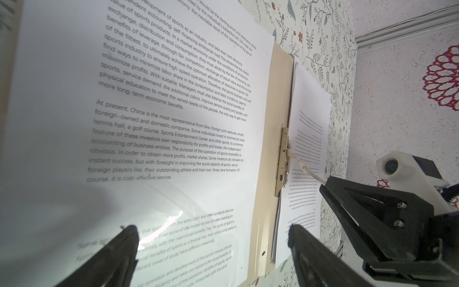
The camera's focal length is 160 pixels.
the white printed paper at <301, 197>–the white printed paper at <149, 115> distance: 31.8cm
